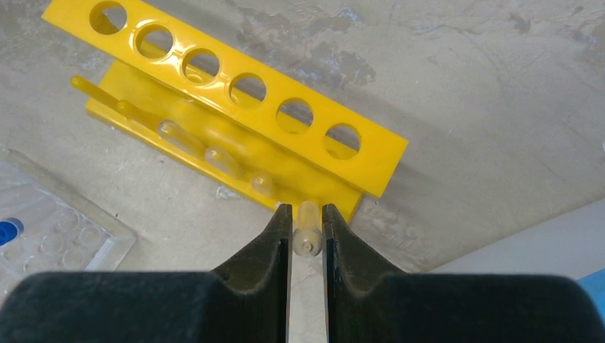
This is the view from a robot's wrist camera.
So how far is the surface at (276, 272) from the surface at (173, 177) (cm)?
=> 23 cm.
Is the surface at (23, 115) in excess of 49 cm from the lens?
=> Nope.
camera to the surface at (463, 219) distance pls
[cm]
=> 29 cm.
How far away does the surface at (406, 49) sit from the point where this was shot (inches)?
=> 12 in.
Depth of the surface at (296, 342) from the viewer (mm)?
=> 273 mm.
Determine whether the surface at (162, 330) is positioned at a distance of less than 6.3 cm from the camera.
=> Yep.
